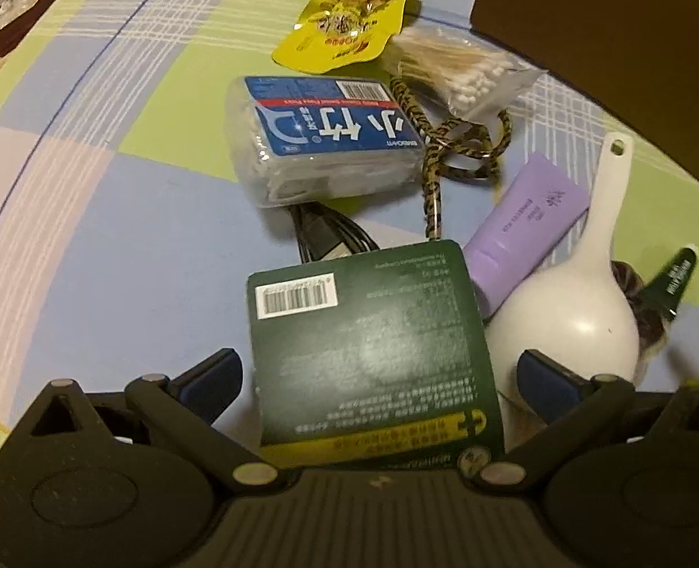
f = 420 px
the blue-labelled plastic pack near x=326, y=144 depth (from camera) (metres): 0.165
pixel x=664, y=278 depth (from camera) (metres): 0.175
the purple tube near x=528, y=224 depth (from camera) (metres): 0.190
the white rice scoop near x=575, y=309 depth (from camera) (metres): 0.157
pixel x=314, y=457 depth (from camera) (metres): 0.152
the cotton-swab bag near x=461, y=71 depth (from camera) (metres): 0.203
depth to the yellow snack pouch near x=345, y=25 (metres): 0.236
